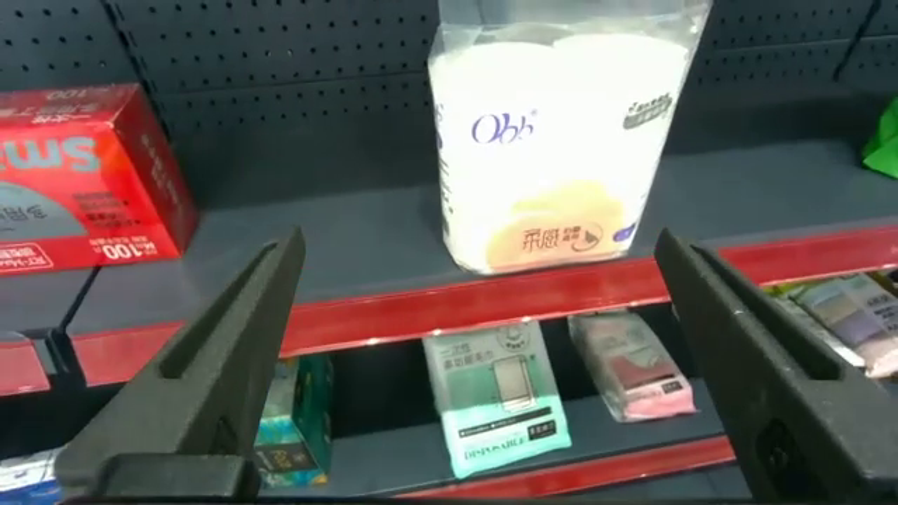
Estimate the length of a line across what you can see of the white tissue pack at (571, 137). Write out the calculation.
Physical span ≈ 15.5 cm
Opposite edges: (437, 137), (667, 137)
Apparent span = 667 - 437 = 230 px
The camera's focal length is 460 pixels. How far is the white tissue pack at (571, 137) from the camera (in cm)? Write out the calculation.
Distance from the camera = focal length * physical span / apparent span = 460 * 15.5 / 230 = 31.0 cm
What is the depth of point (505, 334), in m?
0.649
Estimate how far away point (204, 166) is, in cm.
47.7
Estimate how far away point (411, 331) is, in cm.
35.7
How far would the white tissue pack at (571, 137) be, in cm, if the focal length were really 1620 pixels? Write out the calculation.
Distance from the camera = focal length * physical span / apparent span = 1620 * 15.5 / 230 = 109.2 cm
